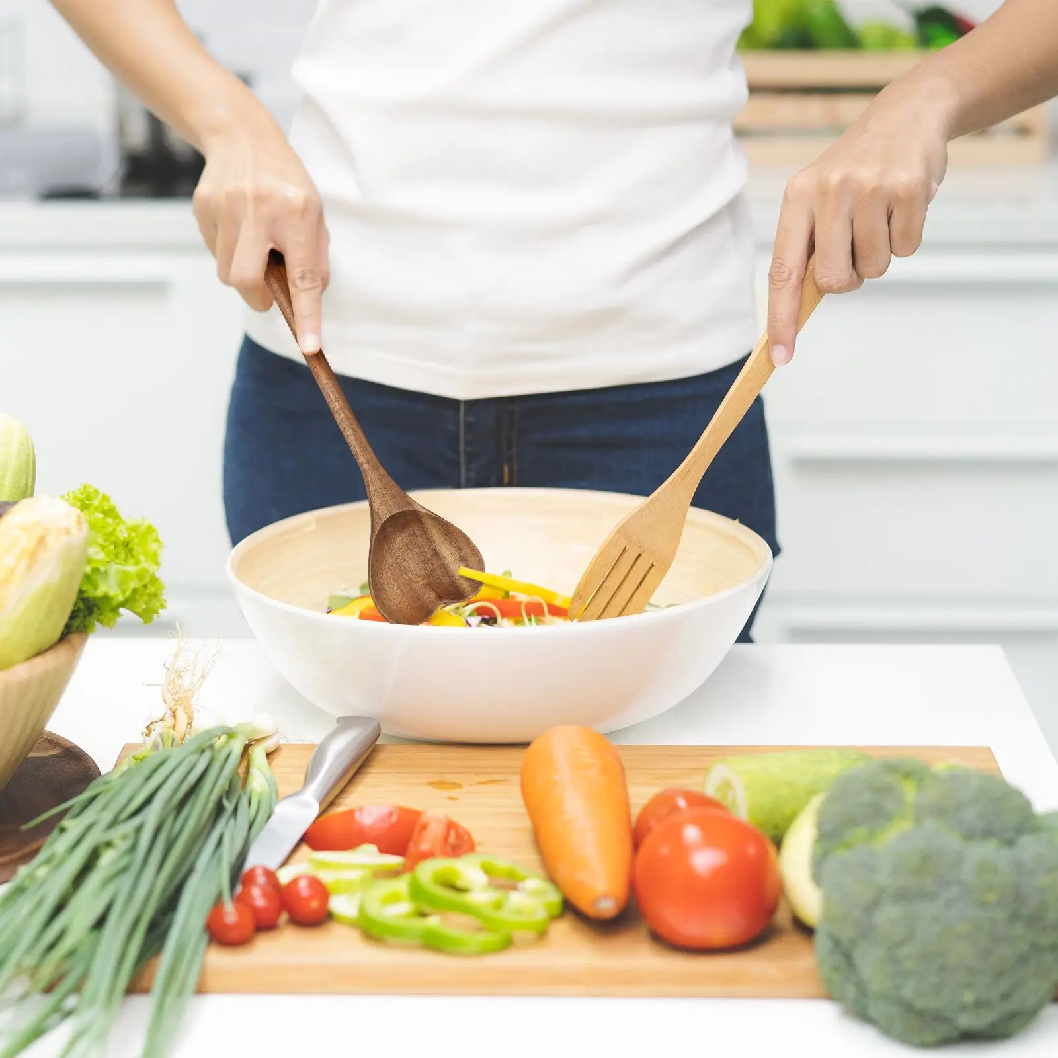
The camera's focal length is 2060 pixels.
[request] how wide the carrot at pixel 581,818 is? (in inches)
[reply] It's about 1.7 in across.
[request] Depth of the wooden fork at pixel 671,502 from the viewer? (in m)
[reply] It's about 1.138 m away.
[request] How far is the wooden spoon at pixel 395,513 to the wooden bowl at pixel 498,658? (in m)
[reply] Looks like 0.178 m.
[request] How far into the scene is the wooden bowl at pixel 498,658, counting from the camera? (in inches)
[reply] Around 40.5 in.
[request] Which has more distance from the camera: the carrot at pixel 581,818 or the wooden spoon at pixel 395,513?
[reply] The wooden spoon is the farther one.
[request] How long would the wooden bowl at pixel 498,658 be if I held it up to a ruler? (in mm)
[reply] Estimated 260 mm.
